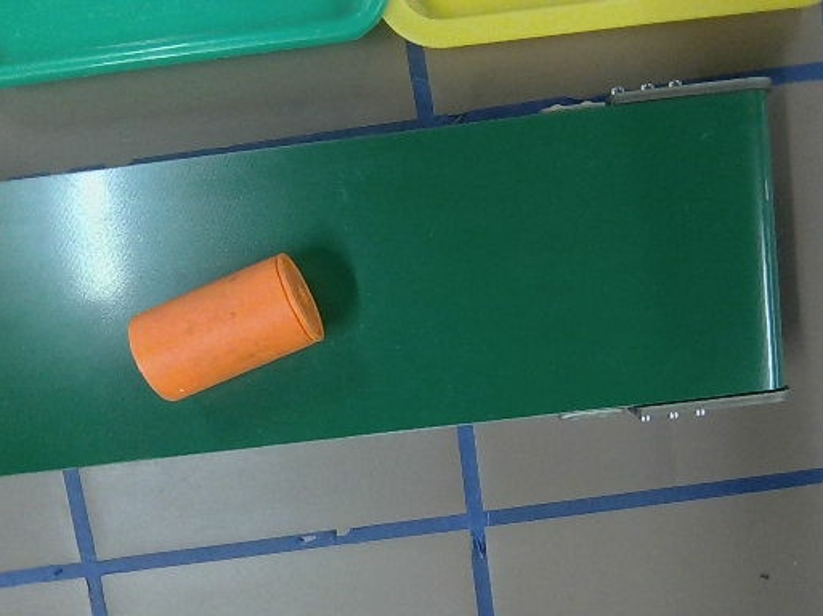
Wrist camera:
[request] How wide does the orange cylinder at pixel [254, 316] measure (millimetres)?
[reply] roughly 46 mm
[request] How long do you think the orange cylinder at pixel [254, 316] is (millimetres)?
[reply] roughly 89 mm
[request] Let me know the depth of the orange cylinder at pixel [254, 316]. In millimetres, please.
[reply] roughly 355 mm
